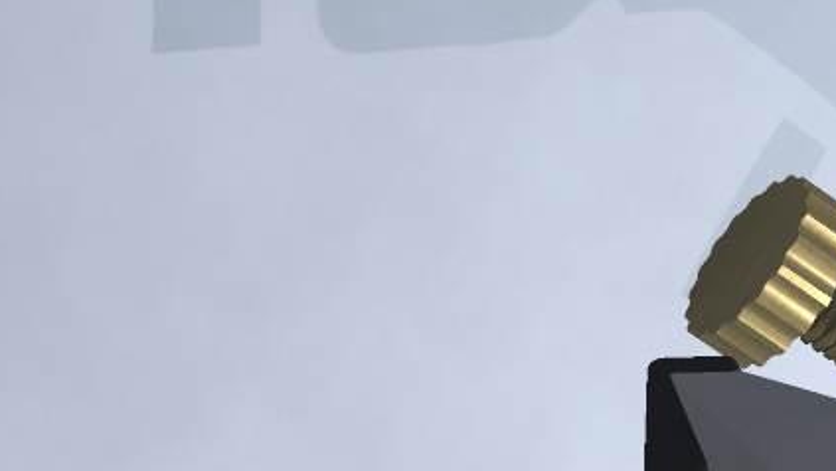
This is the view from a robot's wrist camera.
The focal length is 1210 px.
How far does the arm still need to advance before the fingertips are even with the bolt at (799, 276)?
=> Around 0.13 meters forward.
whats the distance gripper tips -> the spot at pixel (95, 272)
=> I estimate 0.18 meters.
Current distance from fingertips to the spot at pixel (261, 432)?
=> Close to 0.17 meters.
How far is the bolt at (799, 276) displaced sideways from the gripper fingers?
=> I'd say 0.10 meters to the right.
